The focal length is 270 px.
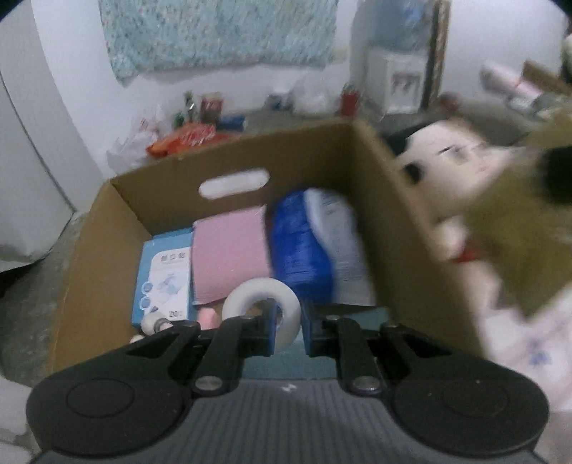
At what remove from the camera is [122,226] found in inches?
10.36

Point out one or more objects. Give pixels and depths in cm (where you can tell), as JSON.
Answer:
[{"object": "open cardboard box", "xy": [379, 178]}, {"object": "light blue pack", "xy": [163, 278], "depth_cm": 26.4}, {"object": "pink pack", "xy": [229, 257], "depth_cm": 25.7}, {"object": "dark blue pack", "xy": [300, 246], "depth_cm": 23.3}, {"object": "white tape roll", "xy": [263, 307]}, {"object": "water dispenser", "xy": [400, 79]}]

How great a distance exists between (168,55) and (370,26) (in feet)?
3.55

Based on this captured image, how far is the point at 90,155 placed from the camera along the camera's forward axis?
38.36 inches

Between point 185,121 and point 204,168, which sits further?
point 185,121

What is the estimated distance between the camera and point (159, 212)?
11.17 inches

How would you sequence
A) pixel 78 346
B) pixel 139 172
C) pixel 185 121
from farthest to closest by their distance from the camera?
pixel 185 121 → pixel 139 172 → pixel 78 346

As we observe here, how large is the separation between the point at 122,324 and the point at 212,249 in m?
0.12

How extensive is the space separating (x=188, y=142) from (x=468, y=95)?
5.960 ft

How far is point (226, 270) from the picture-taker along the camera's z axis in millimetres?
249

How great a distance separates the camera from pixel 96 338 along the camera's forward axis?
0.592 feet

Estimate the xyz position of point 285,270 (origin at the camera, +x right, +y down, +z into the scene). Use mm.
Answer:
(-2, 22, 227)

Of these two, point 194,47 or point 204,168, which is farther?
point 194,47

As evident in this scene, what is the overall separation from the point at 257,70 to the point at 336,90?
1.542 feet

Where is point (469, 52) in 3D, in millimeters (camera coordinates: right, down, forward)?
(1177, -1238, 1082)

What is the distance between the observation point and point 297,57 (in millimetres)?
1179

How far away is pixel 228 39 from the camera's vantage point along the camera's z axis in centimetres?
103.8

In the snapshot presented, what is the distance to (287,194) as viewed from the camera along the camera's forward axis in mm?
283
